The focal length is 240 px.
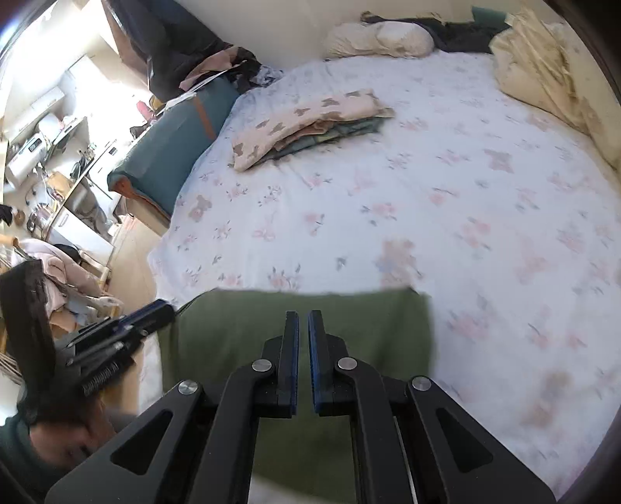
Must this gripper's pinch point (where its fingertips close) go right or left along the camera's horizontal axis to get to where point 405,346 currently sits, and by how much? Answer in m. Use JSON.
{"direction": "right", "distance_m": 0.080}

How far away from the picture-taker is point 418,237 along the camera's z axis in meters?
0.274

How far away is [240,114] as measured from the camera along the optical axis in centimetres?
81.2

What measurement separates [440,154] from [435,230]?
155 millimetres

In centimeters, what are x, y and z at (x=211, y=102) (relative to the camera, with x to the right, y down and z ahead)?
(-35.7, -61.2, 75.6)

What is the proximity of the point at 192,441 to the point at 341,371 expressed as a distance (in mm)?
53

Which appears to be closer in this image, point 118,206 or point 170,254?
point 170,254

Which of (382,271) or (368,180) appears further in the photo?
(368,180)

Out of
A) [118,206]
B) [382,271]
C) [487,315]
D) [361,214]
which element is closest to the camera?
[487,315]

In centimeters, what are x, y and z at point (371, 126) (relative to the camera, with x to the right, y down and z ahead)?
(13.6, -25.5, 40.2)

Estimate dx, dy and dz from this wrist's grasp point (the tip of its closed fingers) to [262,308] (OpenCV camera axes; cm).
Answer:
(-3.7, 1.1, 8.6)

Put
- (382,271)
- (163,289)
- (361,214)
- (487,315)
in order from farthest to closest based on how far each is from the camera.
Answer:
(163,289) → (361,214) → (382,271) → (487,315)

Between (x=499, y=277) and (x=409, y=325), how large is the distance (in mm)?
138

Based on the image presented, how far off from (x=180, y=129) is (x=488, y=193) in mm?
756

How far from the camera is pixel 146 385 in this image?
29.3cm

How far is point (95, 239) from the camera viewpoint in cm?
180.7

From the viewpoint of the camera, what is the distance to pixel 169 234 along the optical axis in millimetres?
503

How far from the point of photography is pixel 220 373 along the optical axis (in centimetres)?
19.1

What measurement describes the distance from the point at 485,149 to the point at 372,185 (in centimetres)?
21.8

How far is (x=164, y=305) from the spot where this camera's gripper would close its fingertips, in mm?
134

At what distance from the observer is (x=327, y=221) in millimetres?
352

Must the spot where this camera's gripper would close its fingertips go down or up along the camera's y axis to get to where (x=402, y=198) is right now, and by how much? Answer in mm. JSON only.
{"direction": "up", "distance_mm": 120}

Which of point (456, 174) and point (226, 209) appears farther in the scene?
point (226, 209)

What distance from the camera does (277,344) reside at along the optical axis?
0.096 meters

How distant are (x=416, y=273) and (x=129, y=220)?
2895mm

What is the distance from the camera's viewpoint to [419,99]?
0.413 metres

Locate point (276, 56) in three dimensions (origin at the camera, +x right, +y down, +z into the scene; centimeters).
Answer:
(-14.8, -119.2, 103.8)
